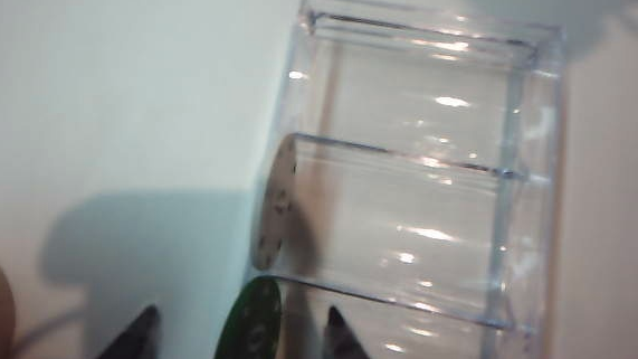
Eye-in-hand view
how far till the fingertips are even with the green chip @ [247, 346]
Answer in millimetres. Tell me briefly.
The along-axis distance from the fingertips to the green chip @ [247, 346] works out to 19mm.
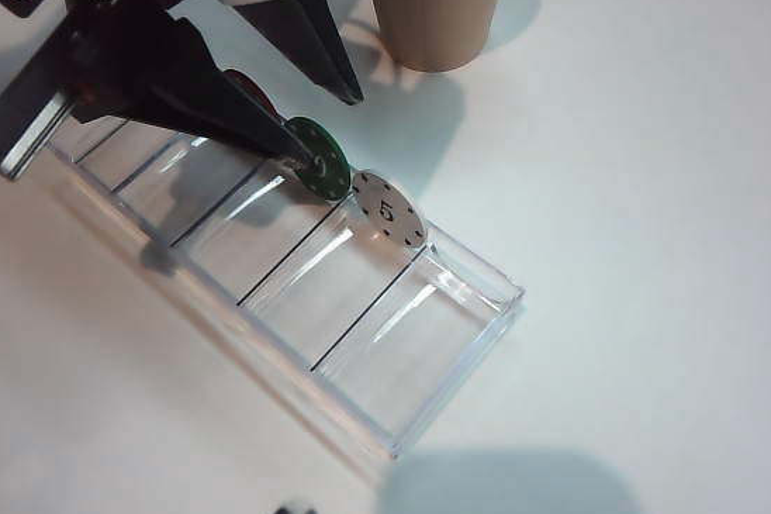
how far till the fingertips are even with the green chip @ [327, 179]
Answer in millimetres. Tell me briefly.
The along-axis distance from the fingertips to the green chip @ [327, 179] works out to 184mm.
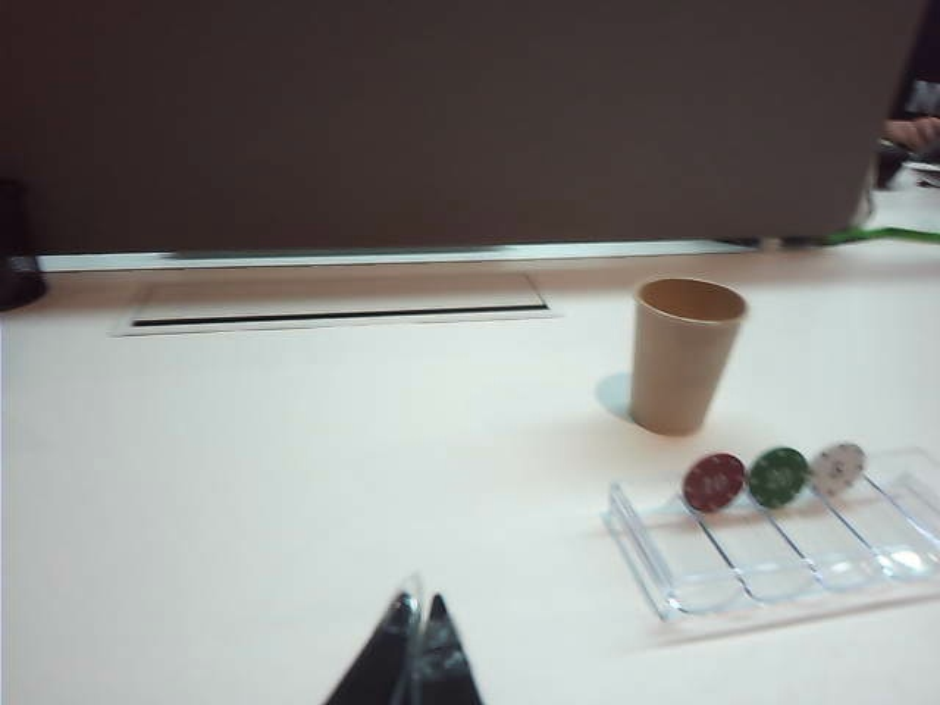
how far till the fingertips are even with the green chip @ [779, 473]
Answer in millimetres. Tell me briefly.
The along-axis distance from the fingertips to the green chip @ [779, 473] works out to 243mm.
